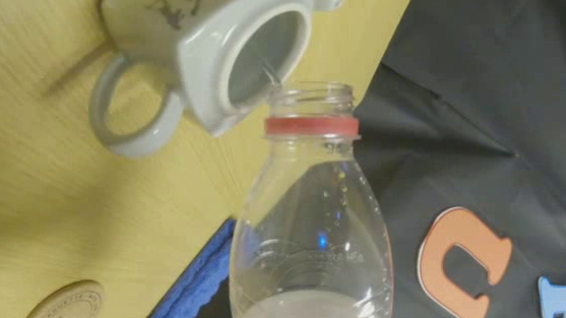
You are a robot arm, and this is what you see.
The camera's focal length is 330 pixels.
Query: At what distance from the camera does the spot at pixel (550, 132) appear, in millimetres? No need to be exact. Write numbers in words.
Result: seven hundred forty-nine millimetres
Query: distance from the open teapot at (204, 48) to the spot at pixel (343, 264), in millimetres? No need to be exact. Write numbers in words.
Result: seventy-nine millimetres
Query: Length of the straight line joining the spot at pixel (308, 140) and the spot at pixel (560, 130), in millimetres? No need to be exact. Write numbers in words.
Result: one thousand twenty-four millimetres
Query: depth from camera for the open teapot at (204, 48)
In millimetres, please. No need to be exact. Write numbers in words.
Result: eighty-one millimetres
